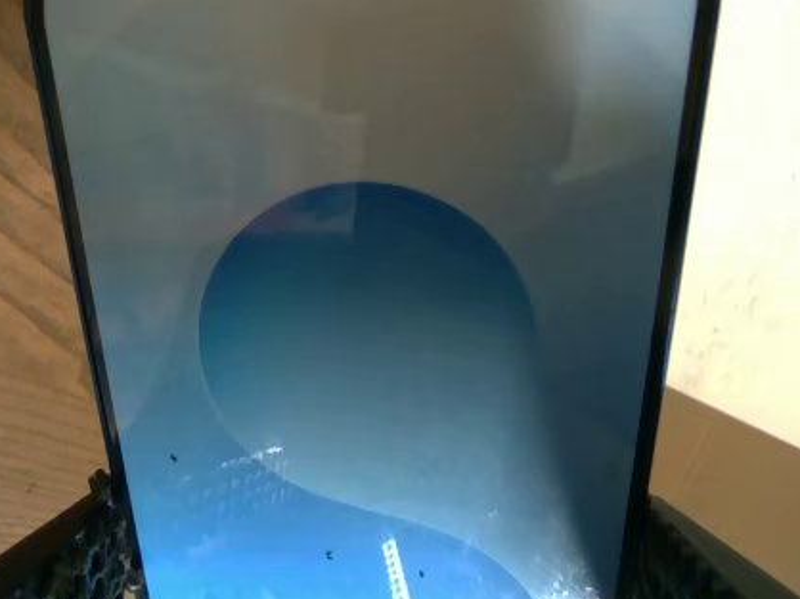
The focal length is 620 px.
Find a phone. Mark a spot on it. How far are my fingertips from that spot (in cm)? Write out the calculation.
Where the fingertips would meet: pixel (375, 532), depth ~ 9.5 cm
Phone: pixel (374, 152), depth ~ 6.9 cm
Ahead = object depth - fingertip depth = 6.9 - 9.5 = -2.6 cm
Right of the fingertips ~ 0.0 cm
Down from the fingertips ~ -5.1 cm
Total distance = sqrt(ahead**2 + right**2 + down**2) = sqrt((-2.6)**2 + 0.0**2 + (-5.1)**2) = 5.7 cm
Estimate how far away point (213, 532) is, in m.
0.085
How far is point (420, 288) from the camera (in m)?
0.073
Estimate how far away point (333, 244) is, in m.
0.073
